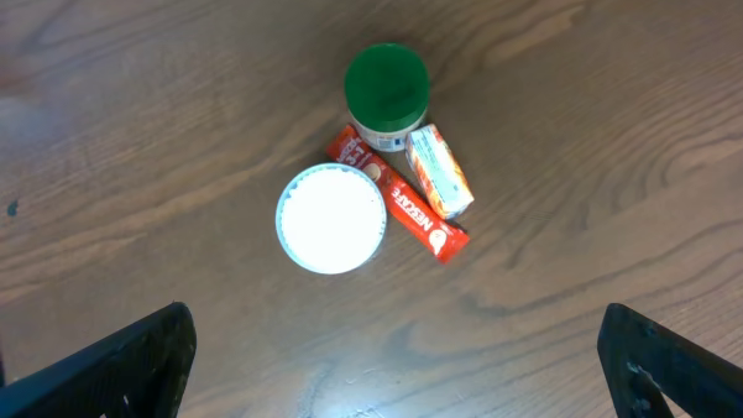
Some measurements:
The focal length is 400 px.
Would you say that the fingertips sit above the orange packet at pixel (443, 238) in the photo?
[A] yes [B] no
[B] no
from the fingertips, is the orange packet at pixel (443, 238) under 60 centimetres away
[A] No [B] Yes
[B] Yes
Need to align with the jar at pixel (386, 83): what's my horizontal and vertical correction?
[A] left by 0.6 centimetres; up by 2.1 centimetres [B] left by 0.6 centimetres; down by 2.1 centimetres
[A] left by 0.6 centimetres; up by 2.1 centimetres
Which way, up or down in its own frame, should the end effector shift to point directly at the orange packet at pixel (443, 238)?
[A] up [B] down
[B] down
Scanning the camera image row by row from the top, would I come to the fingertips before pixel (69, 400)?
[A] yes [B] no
[A] yes
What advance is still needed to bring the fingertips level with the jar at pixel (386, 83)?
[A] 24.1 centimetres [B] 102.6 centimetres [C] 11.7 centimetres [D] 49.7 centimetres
[A] 24.1 centimetres
